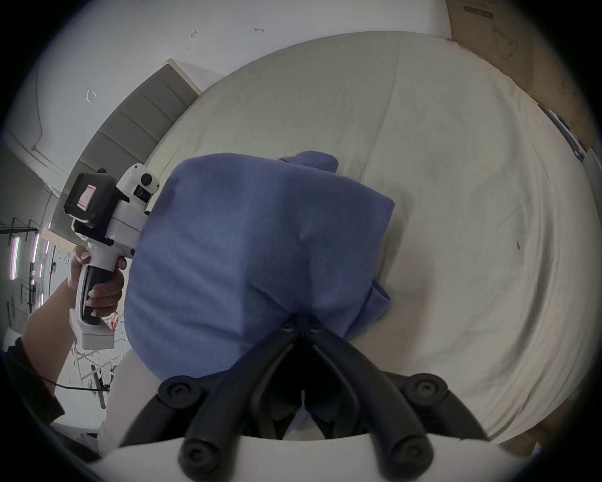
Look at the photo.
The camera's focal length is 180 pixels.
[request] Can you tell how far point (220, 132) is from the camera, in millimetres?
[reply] about 250 millimetres
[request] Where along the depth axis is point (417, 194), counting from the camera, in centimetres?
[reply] about 10.2 centimetres
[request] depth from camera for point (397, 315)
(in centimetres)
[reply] about 8.8 centimetres
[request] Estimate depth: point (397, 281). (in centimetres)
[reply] about 9.3 centimetres
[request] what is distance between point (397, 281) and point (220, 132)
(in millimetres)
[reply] about 326 millimetres
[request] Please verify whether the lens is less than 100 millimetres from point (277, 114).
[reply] no
